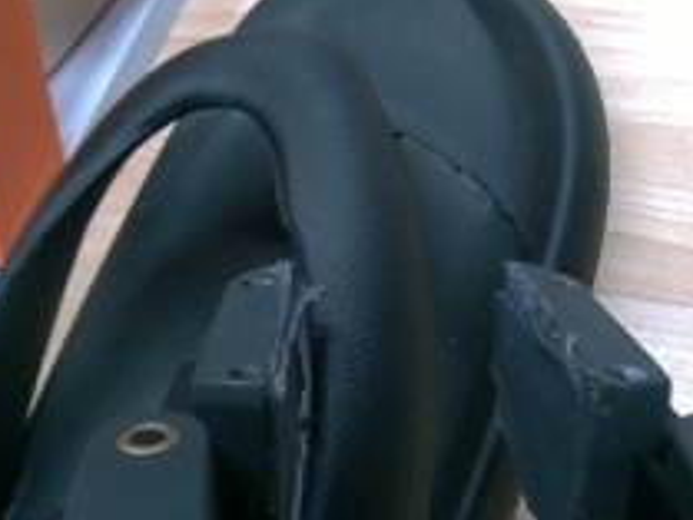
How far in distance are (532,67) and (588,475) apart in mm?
121

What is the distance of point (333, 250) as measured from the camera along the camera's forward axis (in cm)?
9.3

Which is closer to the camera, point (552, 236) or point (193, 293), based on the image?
point (552, 236)

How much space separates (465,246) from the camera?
161 millimetres

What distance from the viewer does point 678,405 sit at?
0.149 m

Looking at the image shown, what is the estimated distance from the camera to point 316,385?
3.44 inches

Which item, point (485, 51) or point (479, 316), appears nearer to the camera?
point (479, 316)

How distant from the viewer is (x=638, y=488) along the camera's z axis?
72mm

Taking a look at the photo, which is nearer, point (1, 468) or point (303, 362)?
point (303, 362)

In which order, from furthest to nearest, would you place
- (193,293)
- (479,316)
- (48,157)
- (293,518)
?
1. (48,157)
2. (193,293)
3. (479,316)
4. (293,518)

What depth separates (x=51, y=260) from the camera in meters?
0.163

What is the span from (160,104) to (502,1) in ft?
0.305

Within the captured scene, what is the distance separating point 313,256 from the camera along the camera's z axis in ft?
0.307

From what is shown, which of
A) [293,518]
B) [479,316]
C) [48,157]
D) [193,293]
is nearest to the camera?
[293,518]

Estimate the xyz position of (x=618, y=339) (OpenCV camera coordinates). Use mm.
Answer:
(30, 9, 79)

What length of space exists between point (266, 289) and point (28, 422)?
0.112 meters

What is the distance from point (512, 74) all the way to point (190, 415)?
0.130 metres

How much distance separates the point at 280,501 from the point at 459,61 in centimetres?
13.4

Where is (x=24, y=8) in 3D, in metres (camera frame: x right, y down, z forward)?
(-0.084, -0.065, 0.188)

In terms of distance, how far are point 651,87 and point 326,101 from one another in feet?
0.380

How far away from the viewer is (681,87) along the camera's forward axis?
184 mm

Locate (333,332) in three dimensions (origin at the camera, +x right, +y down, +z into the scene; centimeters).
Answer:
(-0.2, 0.9, 8.9)

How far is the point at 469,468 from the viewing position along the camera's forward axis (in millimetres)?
129
